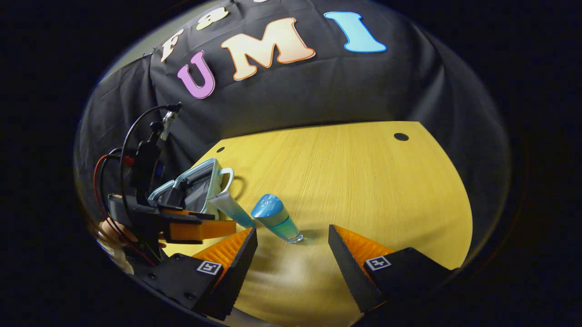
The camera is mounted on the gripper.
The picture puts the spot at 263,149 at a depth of 60 cm.
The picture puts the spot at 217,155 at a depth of 73 cm.
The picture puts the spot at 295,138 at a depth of 59 cm.
